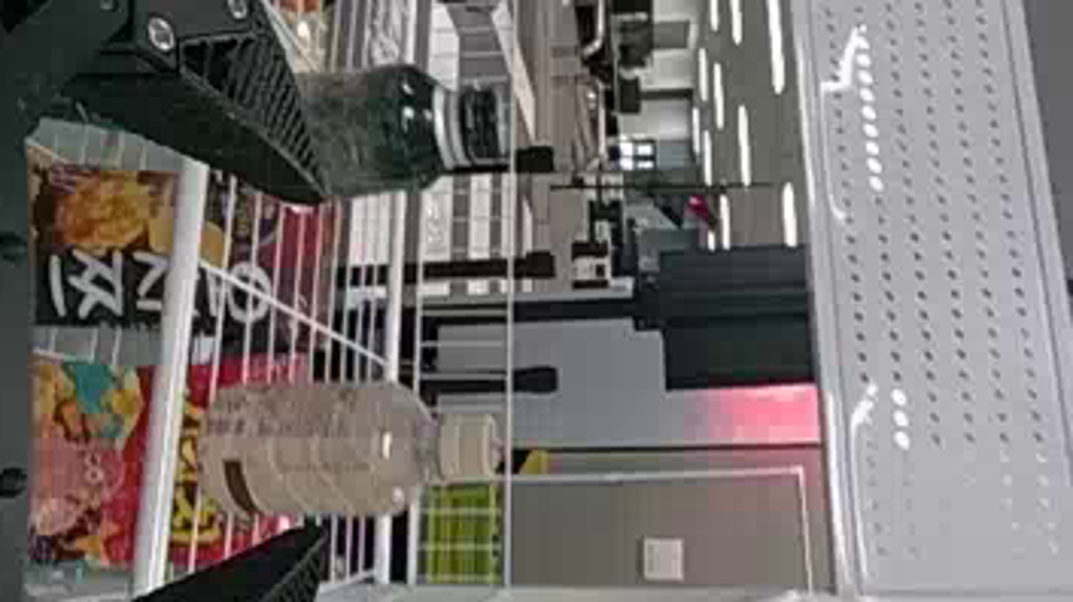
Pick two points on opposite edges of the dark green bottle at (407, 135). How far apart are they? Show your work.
True size: about 5.8 cm
Edges: (402, 69), (411, 187)
Size in the image = sqrt((411 - 402)^2 + (187 - 69)^2) = 118 px
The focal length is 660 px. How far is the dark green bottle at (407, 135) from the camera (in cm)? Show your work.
Distance from the camera = focal length * true size / size in the image = 660 * 5.8 / 118 = 32.4 cm
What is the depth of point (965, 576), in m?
0.47
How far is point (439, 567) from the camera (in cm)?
180.3
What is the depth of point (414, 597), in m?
0.49
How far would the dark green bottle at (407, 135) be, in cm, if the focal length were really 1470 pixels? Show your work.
Distance from the camera = focal length * true size / size in the image = 1470 * 5.8 / 118 = 72.3 cm
